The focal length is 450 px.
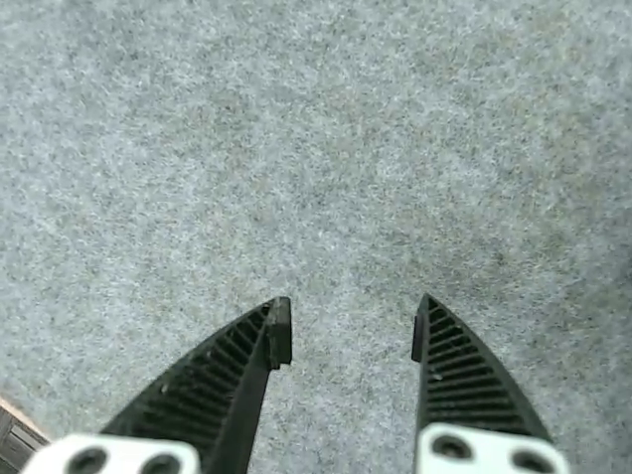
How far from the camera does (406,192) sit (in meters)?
0.171

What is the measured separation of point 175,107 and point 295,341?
10.5 cm

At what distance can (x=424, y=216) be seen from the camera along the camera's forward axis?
0.171m

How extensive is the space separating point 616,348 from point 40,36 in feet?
0.834

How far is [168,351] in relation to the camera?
0.194m

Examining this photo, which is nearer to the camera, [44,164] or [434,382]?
[434,382]

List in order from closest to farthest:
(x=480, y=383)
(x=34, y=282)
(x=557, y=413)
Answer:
1. (x=480, y=383)
2. (x=557, y=413)
3. (x=34, y=282)

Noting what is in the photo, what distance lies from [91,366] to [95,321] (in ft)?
0.069

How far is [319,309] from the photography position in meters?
0.183

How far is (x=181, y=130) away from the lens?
17.9 cm

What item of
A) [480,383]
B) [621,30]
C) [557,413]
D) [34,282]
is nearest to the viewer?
[480,383]

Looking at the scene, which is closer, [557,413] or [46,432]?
[557,413]

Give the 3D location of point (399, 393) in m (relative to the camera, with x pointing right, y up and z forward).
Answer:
(0.034, -0.062, 0.183)

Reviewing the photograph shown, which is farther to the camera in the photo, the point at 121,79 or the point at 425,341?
the point at 121,79

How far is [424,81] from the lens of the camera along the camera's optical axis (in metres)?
0.165

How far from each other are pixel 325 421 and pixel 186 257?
8.9 cm

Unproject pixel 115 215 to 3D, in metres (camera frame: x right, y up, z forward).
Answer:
(-0.084, 0.009, 0.189)

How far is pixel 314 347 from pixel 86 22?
0.522 feet

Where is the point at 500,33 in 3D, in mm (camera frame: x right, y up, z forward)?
(64, 71, 159)

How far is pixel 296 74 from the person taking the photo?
0.170 meters

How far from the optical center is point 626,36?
154mm

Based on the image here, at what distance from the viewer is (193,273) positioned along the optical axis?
7.40 inches
